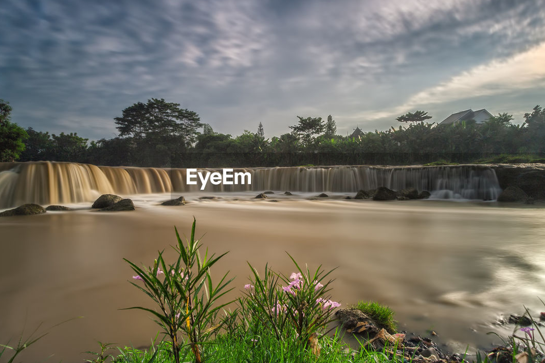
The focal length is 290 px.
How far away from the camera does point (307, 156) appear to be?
35159 millimetres

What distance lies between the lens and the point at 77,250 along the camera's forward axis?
15.4 ft

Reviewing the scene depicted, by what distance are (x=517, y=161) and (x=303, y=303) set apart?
29.5m

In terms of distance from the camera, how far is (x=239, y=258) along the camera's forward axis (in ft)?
13.4

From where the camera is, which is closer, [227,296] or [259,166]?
[227,296]

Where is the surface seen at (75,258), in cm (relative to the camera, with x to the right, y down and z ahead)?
(-289, 113, 424)

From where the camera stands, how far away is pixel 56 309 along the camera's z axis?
2627 millimetres

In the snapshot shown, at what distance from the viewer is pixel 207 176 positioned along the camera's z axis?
24.7 m

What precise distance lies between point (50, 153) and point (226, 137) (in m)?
28.9

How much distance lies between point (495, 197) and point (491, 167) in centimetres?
170

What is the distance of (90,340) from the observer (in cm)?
218

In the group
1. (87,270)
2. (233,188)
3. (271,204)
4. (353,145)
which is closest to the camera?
(87,270)

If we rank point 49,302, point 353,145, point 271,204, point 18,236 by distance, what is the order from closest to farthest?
point 49,302
point 18,236
point 271,204
point 353,145

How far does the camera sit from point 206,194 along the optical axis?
20.9 metres

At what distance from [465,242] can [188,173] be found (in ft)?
66.7

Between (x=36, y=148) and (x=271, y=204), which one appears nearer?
(x=271, y=204)

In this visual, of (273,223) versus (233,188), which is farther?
(233,188)

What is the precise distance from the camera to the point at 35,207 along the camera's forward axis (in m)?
9.40

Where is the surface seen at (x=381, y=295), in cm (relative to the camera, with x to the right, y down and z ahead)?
(108, 112, 289)

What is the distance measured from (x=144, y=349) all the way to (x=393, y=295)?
7.37ft

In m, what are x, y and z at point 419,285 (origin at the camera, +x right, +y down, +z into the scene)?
(1.57, 1.11, 3.13)

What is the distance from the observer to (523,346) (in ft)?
6.72

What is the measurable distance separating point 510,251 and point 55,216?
11.5 metres
